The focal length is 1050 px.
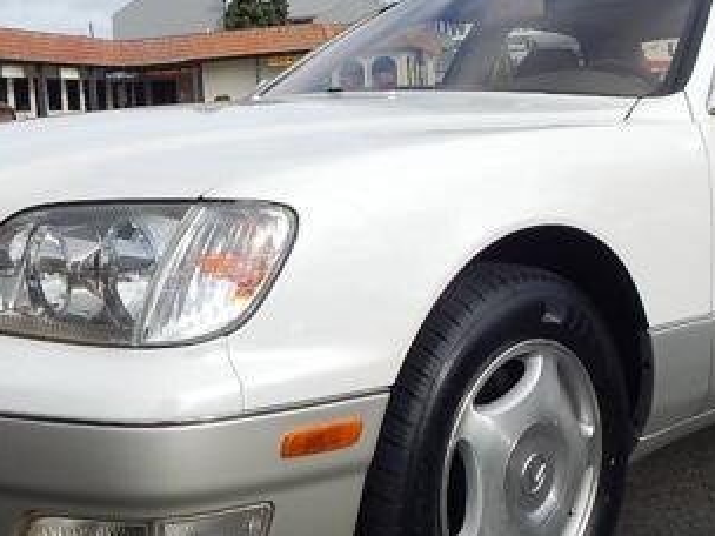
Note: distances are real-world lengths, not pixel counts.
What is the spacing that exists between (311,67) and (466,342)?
1753 mm

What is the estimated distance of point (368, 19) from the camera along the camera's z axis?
359 centimetres

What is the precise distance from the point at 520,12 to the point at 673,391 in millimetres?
1270

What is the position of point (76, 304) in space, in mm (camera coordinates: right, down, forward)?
(-443, 55, 1668)

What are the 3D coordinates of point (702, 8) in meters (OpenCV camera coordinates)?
(0.92, -0.69, 2.72)

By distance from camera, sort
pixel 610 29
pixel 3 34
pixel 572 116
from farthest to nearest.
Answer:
pixel 3 34 → pixel 610 29 → pixel 572 116

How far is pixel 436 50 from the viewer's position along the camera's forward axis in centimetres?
316

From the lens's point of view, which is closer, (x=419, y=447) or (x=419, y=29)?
(x=419, y=447)

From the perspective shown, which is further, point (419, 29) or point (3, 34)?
point (3, 34)

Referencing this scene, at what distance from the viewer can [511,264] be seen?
6.76 ft

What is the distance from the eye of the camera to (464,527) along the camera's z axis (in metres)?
2.03

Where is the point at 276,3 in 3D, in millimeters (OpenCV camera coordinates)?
(-5096, -16627, 64460)

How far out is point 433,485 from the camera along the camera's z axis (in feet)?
6.05

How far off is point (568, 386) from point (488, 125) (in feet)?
1.86

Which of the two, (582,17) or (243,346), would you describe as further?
(582,17)

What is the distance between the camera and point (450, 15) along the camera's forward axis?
3.27 m

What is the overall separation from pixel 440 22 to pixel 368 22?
15.7 inches

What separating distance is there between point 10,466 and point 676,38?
1.95 meters

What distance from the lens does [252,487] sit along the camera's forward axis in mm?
1633

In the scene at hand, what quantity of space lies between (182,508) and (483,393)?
2.34ft

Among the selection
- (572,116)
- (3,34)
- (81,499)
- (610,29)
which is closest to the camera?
(81,499)

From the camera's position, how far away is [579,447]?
2.21m

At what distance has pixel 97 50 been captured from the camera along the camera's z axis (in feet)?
115
